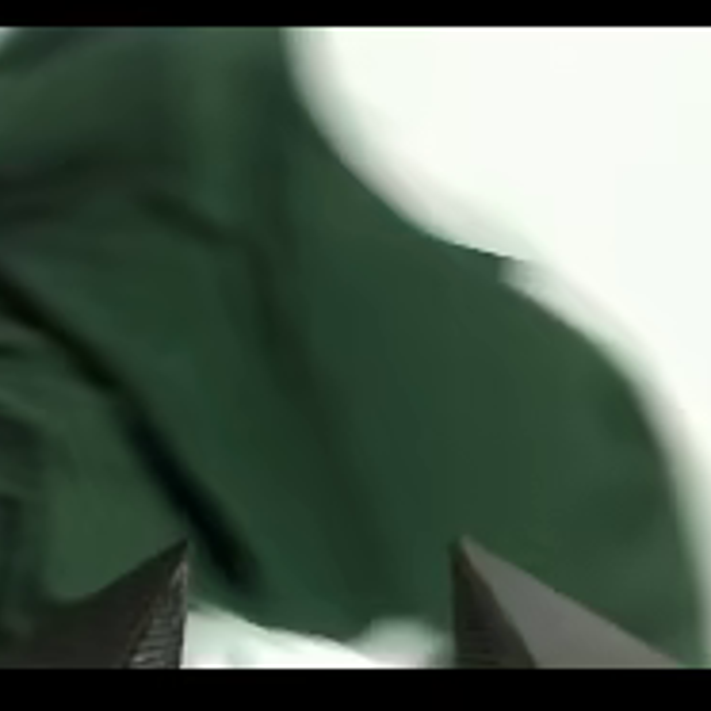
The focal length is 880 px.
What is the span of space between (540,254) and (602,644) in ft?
0.806

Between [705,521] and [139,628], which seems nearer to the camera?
[139,628]

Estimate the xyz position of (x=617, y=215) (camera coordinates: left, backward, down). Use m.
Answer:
(-0.105, -0.360, -0.056)

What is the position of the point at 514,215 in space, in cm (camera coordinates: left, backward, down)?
(-6.5, -36.5, -5.7)

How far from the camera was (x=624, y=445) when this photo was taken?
0.369m

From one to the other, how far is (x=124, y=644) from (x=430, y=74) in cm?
28.2

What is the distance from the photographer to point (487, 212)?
366 mm

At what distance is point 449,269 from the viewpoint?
0.365m

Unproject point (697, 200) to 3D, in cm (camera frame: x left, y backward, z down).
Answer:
(-13.4, -35.5, -6.1)

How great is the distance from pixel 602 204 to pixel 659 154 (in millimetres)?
28

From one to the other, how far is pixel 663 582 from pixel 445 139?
0.676ft

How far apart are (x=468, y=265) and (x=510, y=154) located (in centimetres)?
4.7

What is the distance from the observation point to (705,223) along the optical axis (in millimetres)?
356

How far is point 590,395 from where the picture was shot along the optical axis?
1.212ft

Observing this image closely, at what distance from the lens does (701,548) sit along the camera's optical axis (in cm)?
37.2

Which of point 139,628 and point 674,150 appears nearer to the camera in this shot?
point 139,628

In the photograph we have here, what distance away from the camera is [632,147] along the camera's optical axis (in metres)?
0.355

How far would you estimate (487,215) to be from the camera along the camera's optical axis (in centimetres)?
36.6

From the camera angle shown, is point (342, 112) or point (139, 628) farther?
point (342, 112)

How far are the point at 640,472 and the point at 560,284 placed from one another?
0.085 meters

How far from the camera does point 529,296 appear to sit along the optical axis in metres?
0.368
